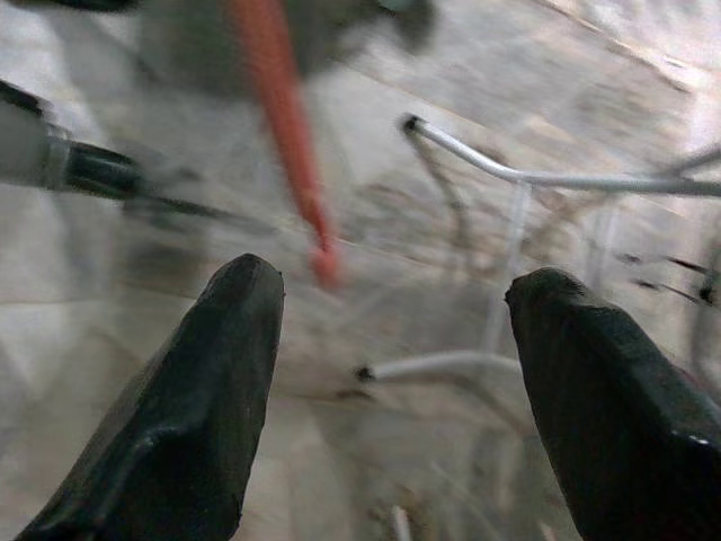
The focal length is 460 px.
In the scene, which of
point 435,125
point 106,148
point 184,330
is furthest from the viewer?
point 435,125

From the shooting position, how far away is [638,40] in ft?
3.311

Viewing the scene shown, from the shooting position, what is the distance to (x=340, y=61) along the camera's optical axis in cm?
82.2

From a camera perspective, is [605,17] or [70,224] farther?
[605,17]

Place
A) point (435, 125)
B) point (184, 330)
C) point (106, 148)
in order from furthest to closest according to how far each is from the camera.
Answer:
1. point (435, 125)
2. point (106, 148)
3. point (184, 330)

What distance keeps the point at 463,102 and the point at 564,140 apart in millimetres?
253

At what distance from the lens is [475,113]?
90.2cm

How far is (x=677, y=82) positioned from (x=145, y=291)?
1.227 metres

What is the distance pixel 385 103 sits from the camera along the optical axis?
2.781ft

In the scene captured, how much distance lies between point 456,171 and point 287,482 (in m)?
0.674

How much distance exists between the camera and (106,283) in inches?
30.21

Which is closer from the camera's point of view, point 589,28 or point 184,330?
point 184,330

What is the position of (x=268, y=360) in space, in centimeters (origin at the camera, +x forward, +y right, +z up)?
(9.1, -1.8, -1.8)

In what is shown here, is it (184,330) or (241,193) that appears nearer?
(184,330)

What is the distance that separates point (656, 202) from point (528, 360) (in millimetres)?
1201

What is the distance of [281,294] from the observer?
0.101m

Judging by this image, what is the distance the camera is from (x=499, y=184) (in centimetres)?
93.1

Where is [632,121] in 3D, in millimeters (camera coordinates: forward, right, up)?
(1029, 617, 331)

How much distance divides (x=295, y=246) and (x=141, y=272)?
26.2 centimetres

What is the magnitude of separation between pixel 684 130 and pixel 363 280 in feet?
2.843

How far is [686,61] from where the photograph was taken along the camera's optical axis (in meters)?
1.063

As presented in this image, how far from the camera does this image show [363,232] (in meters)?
0.856

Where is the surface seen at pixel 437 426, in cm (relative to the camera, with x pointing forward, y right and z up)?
(93.8, 16.2, -32.3)
